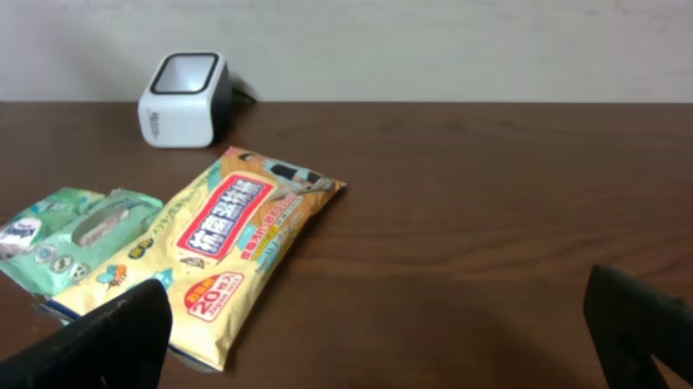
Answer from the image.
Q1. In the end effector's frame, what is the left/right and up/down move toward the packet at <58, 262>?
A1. 22.7 cm to the left, then 11.9 cm down

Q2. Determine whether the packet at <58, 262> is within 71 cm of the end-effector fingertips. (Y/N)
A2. Y

